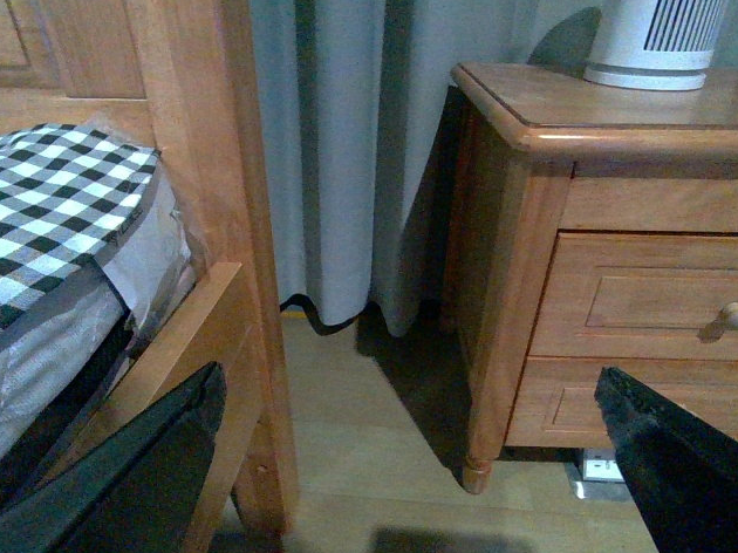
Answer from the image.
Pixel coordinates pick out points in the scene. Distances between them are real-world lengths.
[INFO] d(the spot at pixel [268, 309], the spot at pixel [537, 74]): 44.2 cm
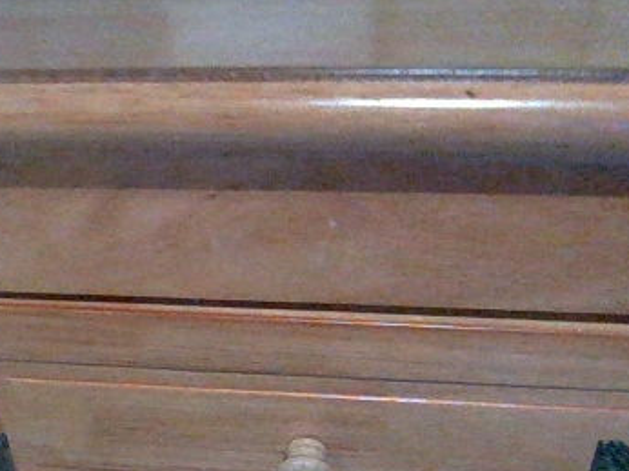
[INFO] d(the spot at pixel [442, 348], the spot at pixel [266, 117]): 12.9 cm
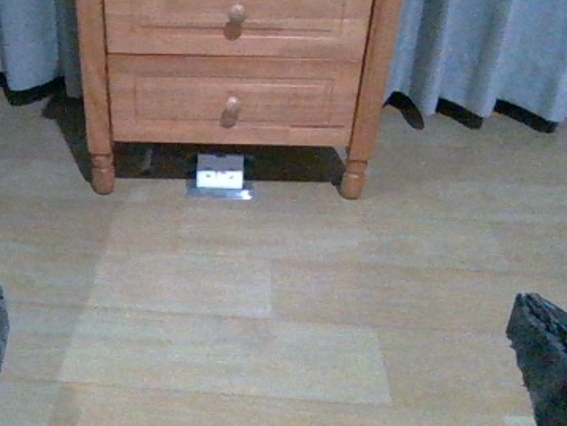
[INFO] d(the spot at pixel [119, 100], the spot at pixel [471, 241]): 58.8 cm
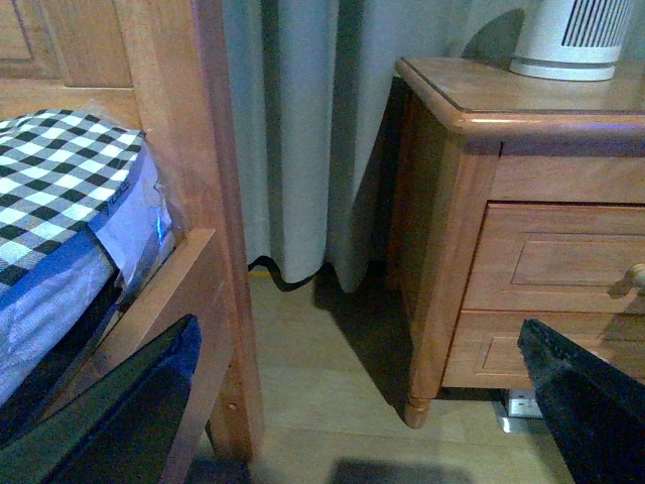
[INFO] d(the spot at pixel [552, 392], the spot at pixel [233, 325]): 38.3 cm
